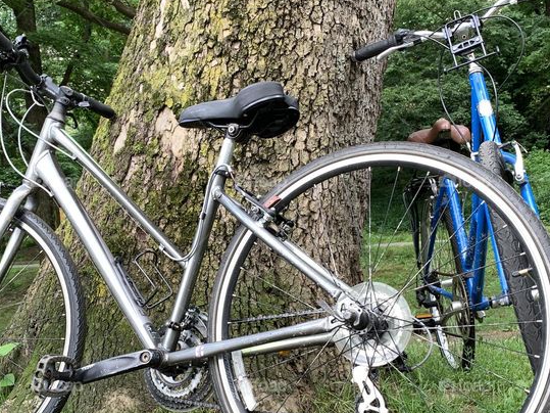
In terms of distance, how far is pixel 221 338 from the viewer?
2212 millimetres

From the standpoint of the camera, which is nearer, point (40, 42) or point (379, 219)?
point (379, 219)

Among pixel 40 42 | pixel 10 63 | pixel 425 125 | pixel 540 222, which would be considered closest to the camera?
pixel 540 222

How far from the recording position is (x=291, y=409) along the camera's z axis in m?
2.52

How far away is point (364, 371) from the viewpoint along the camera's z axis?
6.78 feet

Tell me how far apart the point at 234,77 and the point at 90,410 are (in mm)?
1391

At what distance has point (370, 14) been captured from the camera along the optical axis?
9.50 ft

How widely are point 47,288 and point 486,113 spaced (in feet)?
6.42

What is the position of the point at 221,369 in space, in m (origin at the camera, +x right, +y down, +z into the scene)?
(-0.17, 0.52, 2.18)

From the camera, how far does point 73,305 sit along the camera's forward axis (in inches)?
95.2

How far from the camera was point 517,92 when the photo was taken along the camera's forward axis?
26252 millimetres

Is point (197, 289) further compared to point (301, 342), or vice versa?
point (197, 289)

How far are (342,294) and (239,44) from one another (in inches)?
45.8

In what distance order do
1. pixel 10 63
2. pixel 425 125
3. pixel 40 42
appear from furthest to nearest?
pixel 425 125 → pixel 40 42 → pixel 10 63

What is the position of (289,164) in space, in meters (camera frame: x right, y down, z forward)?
(0.05, -0.16, 2.72)

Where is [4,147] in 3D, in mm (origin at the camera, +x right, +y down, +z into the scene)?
(-1145, -248, 2880)

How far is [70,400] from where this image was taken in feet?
8.48

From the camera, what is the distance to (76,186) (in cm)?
298

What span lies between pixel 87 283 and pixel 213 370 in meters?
0.83

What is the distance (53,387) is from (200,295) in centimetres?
62

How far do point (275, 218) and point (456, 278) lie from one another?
97 centimetres

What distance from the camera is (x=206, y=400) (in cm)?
239

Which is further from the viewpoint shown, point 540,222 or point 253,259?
point 253,259
